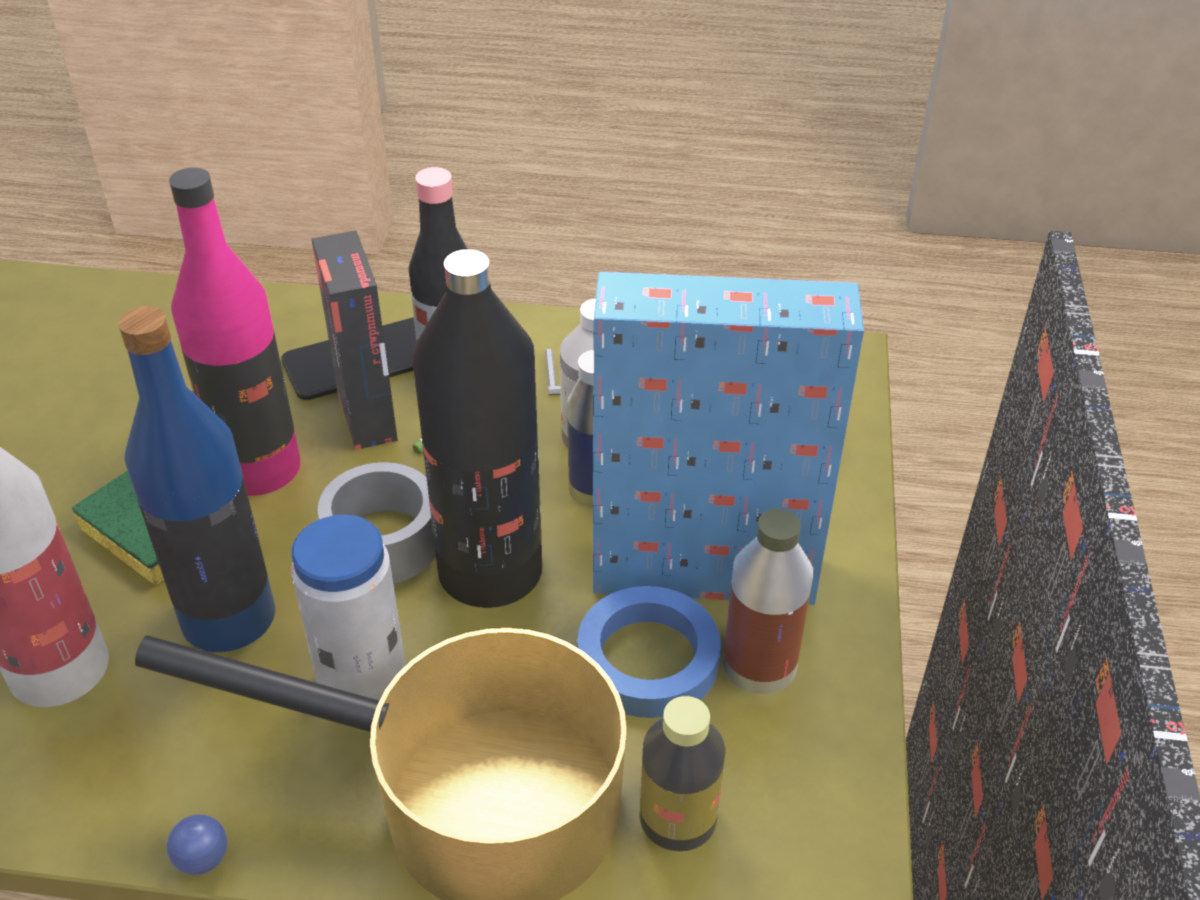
the depth at the point at <82, 549>? Give it in cm. Just the number.
112.6

Depth estimate for the pot at <470, 755>, please. Give it in cm. Just the number.
97.3

How far is the box at <714, 421> from where the picture was taken? Give it in cm. Just the number.
95.4

